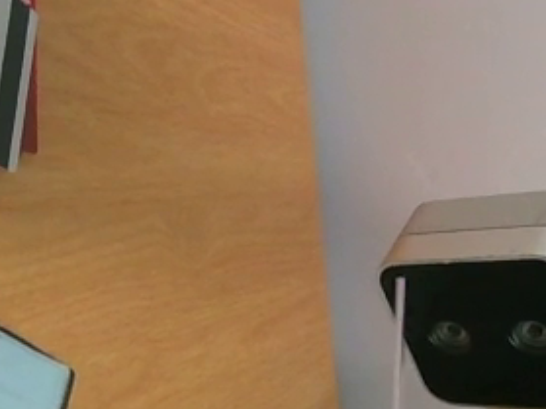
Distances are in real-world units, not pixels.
The estimated distance from pixel column 537, row 220 to pixel column 104, row 143 is 35 cm.
The camera's distance to pixel column 349, row 376 comes out to 79 cm.
The estimated depth of pixel column 537, row 220 from the camera is 14 cm.
Checking pixel column 462, row 151 against pixel column 104, row 143, the one with less depth is pixel column 104, row 143.
The distance from the camera to pixel column 34, row 372 is 37 cm.
From where the picture was taken, pixel column 521, row 40 is about 72 cm away.
Between pixel column 521, row 40 and pixel column 292, row 120, the distance is 23 cm.
From the viewpoint of this photo, pixel column 292, row 120 is 72 cm away.
